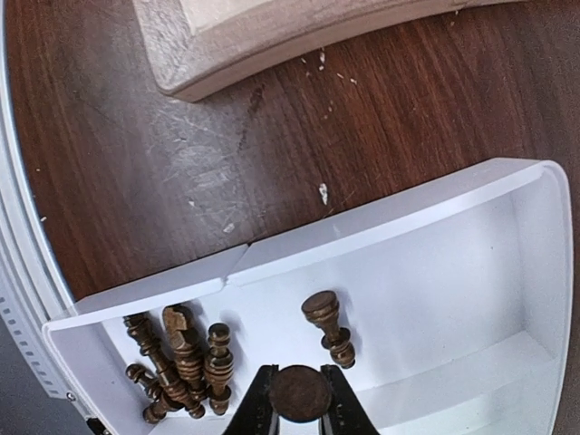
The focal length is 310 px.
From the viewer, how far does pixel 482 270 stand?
5.23 inches

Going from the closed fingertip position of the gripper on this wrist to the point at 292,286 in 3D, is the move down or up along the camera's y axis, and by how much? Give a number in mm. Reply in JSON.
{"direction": "up", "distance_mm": 21}

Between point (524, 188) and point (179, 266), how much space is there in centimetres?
17.1

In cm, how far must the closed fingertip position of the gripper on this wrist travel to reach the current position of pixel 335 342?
4.8

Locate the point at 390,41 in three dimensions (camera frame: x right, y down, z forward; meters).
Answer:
(0.043, -0.079, 0.120)

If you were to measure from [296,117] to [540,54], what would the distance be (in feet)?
0.45

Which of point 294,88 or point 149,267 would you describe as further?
point 149,267

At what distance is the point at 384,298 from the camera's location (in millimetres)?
141

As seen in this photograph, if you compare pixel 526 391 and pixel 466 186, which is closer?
pixel 466 186

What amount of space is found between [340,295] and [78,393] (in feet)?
0.80

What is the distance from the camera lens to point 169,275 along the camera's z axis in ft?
0.46

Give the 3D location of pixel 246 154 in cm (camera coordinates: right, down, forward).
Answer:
(-2.2, -2.8, 13.7)

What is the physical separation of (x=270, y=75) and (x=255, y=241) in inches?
3.05

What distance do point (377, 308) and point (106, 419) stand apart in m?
0.18

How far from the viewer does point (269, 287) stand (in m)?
0.15

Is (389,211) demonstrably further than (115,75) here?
No

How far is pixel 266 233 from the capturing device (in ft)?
0.47

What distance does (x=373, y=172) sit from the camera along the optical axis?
0.13m

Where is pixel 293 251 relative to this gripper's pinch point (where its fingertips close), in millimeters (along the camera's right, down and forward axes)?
(-2, -42, 14)

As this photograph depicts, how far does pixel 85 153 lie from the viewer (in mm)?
147

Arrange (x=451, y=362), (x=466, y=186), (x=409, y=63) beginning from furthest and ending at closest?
(x=451, y=362) → (x=409, y=63) → (x=466, y=186)

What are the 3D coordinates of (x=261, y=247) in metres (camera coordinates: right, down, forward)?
(-0.014, 0.014, 0.129)

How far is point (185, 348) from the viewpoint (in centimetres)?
14.3

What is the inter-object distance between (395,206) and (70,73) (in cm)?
19.4

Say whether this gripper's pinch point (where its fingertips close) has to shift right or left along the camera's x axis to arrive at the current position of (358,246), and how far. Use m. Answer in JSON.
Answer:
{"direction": "right", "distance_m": 0.019}

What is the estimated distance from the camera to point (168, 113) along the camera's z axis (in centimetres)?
13.7

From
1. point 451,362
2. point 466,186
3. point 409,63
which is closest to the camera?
point 466,186
